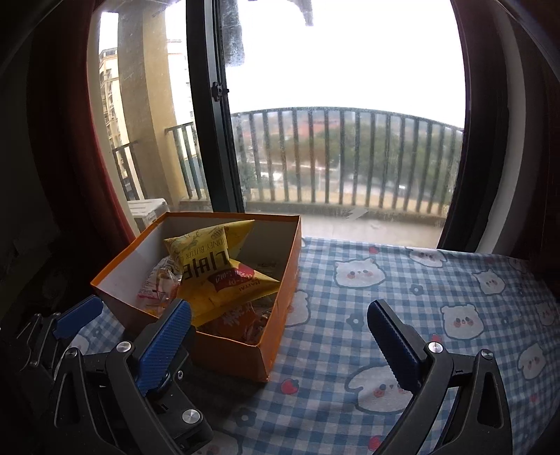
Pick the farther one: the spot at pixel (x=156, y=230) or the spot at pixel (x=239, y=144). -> The spot at pixel (x=239, y=144)
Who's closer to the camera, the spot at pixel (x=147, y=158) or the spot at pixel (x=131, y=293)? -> The spot at pixel (x=131, y=293)
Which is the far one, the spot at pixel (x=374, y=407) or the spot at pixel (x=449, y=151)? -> The spot at pixel (x=449, y=151)
